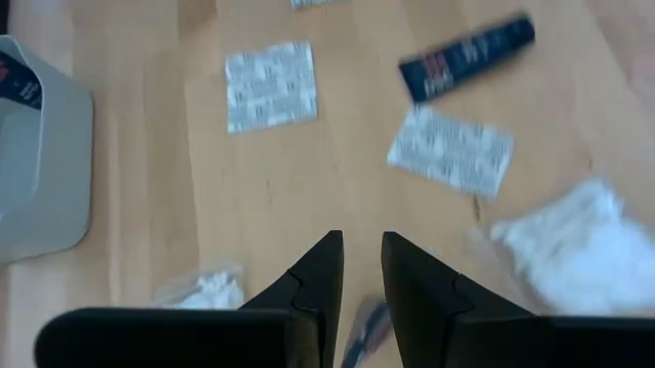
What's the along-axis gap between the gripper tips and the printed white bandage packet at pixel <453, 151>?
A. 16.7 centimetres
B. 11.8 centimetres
A

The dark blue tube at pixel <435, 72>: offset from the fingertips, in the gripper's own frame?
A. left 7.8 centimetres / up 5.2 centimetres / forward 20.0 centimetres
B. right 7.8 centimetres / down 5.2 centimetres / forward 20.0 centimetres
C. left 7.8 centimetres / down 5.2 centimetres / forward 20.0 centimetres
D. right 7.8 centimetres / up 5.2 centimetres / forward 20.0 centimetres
D

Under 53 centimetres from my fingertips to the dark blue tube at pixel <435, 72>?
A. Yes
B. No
A

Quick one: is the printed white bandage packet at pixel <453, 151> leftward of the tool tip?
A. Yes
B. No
B

